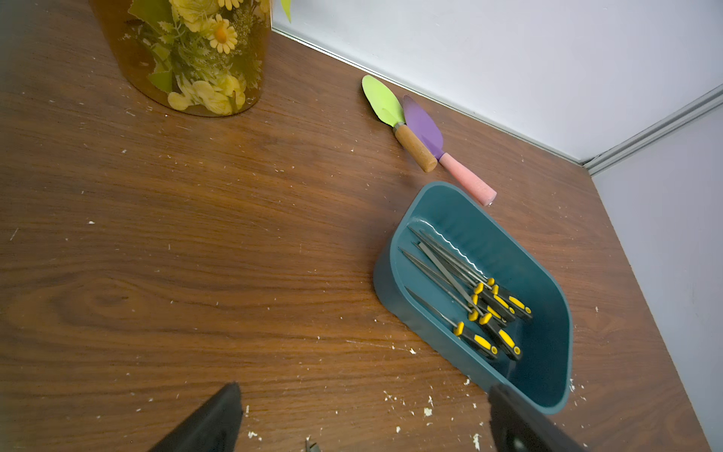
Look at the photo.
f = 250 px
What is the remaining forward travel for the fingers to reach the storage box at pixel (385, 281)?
Looks like 14.8 centimetres.

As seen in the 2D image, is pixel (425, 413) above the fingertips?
No.

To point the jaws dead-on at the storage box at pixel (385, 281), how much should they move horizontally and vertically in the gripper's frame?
It's 2.4 centimetres to the right and 5.6 centimetres down.

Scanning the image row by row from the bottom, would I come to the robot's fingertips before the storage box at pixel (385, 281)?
Yes.

